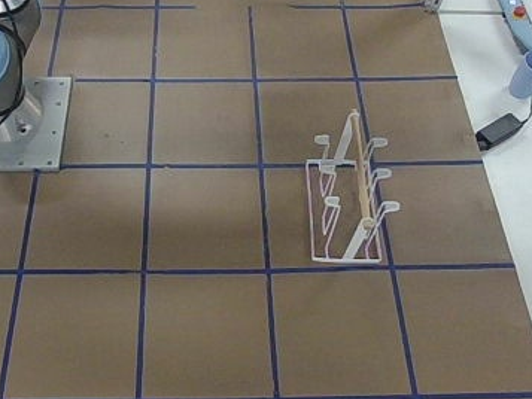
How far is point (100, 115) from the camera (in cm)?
125.5
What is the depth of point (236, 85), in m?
1.30
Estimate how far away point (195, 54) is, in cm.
134.4
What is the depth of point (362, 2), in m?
1.43
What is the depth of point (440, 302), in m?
1.03
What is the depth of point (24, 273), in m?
1.07
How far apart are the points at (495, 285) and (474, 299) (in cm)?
5.5
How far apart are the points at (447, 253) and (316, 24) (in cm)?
65.9
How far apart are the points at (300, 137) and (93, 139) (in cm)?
46.0
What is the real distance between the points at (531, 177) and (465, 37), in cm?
43.8
